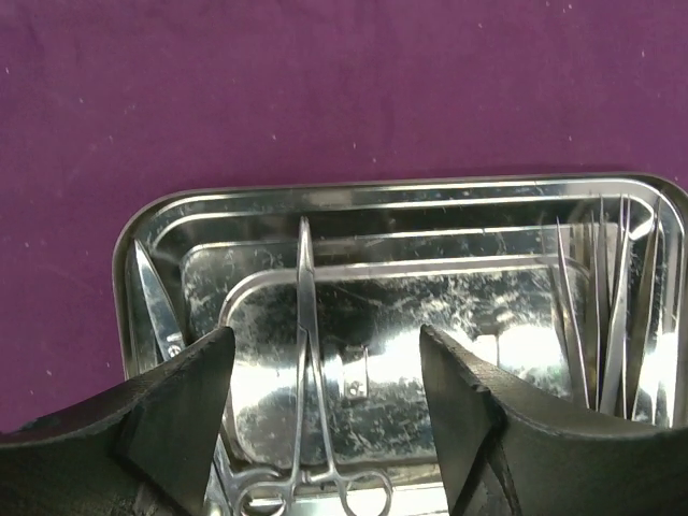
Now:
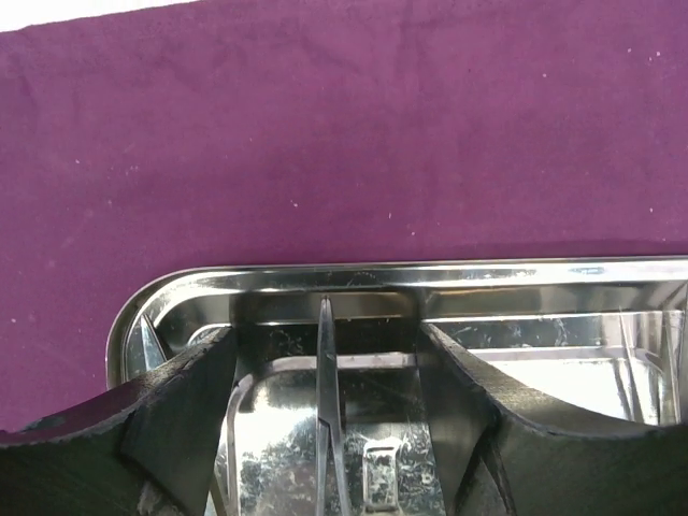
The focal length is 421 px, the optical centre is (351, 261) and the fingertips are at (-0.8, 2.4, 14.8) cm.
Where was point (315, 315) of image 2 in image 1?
[294, 235]
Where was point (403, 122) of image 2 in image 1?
[363, 65]
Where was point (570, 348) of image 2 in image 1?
[509, 258]
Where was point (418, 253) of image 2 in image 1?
[379, 176]
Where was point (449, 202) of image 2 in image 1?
[404, 134]
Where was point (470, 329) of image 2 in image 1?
[425, 243]
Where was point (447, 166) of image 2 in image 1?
[401, 103]
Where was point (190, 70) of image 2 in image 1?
[179, 19]
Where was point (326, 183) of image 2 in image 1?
[300, 118]
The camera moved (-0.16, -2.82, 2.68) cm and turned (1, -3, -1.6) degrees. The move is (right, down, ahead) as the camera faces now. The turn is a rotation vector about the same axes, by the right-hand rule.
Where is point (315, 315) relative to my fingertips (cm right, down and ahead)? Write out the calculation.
Match in image 1: (294, 235)
Lens distortion: small
With the camera's turn undone = (294, 235) rotated by (-1, 3, 1.6) degrees = (317, 241)
Disparity in y = 241 - 315 = -74 px
Pixels from centre = 241 - 261 = -20 px
Depth = (focal length · move down - pixels from centre · move ahead) / disparity = (421 · (-2.82) - (-20) · 2.68) / (-74) = (-1187.22 - (-53.6)) / (-74) = -1133.62 / (-74) = 15.3 cm
Right of the camera = (x - centre x) · depth / focal length = (315 - 351) · 15.3 / 421 = -1.3 cm
Down from the camera = (y - centre y) · depth / focal length = (315 - 261) · 15.3 / 421 = 2.0 cm
Offset = (right, down, depth) - fingertips = (-1.3, 2.0, 15.3) - (-0.8, 2.4, 14.8) = (-0.5, -0.4, 0.5) cm
If I closed now, would that point be between the fingertips? maybe
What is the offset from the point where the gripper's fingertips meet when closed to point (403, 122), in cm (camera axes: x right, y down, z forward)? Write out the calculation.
Match in image 1: (363, 65)
Lens distortion: small
With the camera's turn undone = (363, 65) rotated by (-1, 3, 1.6) degrees = (390, 74)
Disparity in y = 74 - 122 = -48 px
Pixels from centre = 74 - 261 = -187 px
Depth = (focal length · move down - pixels from centre · move ahead) / disparity = (421 · (-2.82) - (-187) · 2.68) / (-48) = (-1187.22 - (-501.16)) / (-48) = -686.06 / (-48) = 14.3 cm
Right of the camera = (x - centre x) · depth / focal length = (403 - 351) · 14.3 / 421 = 1.8 cm
Down from the camera = (y - centre y) · depth / focal length = (122 - 261) · 14.3 / 421 = -4.7 cm
Offset = (right, down, depth) - fingertips = (1.8, -4.7, 14.3) - (-0.8, 2.4, 14.8) = (2.6, -7.1, -0.5) cm
If I closed now, would that point be between the fingertips? no
